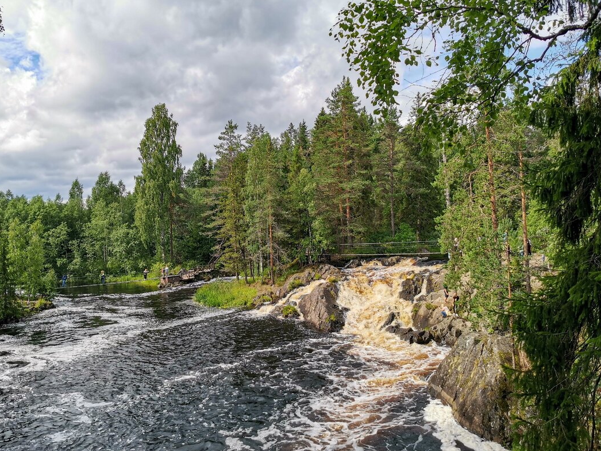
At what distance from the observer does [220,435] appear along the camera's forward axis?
370 inches

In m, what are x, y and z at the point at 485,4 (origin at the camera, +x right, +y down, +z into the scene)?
(1.94, -2.31, 3.87)

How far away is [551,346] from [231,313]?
22.8 meters

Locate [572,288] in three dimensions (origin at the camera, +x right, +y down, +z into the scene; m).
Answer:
(2.45, 0.57, 3.31)

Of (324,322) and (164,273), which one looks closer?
(324,322)

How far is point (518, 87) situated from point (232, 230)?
29.8 meters

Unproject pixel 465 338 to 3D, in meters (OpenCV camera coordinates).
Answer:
(4.90, 3.36, 10.88)

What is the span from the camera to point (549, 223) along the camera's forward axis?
4.01 metres

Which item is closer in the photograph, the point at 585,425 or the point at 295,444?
the point at 585,425

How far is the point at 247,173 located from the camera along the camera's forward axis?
3082 centimetres

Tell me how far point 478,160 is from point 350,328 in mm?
11394

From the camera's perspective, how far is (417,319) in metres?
18.0

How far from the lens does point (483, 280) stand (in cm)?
1011

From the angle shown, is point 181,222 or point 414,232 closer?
point 414,232

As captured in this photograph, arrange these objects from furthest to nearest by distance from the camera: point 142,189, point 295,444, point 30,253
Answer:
point 142,189, point 30,253, point 295,444

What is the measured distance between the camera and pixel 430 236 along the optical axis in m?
40.4

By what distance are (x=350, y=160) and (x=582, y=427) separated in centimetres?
3343

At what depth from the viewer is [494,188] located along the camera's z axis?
434 inches

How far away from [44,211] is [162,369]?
62037 mm

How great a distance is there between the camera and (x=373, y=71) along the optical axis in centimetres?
431

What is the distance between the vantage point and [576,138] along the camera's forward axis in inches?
147

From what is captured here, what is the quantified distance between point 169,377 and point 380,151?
36.7m

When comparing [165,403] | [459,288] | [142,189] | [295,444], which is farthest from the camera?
[142,189]
